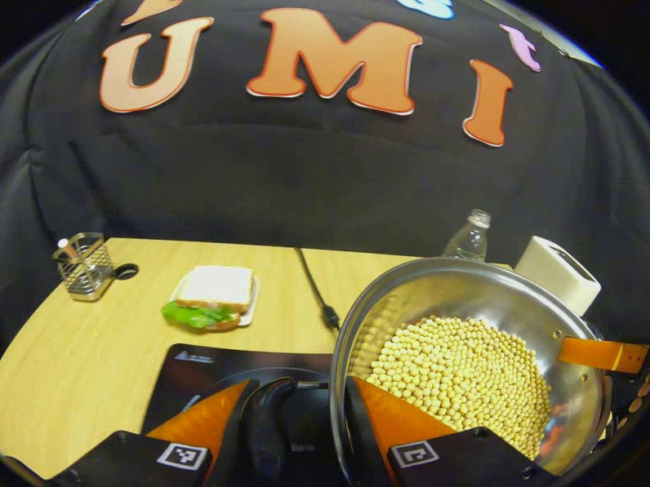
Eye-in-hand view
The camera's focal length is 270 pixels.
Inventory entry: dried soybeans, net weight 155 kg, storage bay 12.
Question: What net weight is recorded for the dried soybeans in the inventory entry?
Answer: 155 kg

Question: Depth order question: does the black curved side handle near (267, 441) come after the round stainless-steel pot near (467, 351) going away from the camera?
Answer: No.

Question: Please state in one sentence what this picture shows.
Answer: The picture shows a metal pot containing many small, round, pale yellow pieces resembling beans, positioned over a wooden table in front of a gripper with black and orange fingers.

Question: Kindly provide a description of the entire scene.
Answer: A light wooden table holds a sandwich with green leaves, a small wire basket, a clear bottle, a white object and a flat black panel resembling a cooktop. In the foreground, a shiny metal pot filled with small pale yellow pieces stands beside the black and orange fingers of a gripper. Behind the table hangs a dark cloth decorated with large letters, including a U, an M and an I.

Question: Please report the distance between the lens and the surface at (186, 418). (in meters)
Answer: 0.074 m.

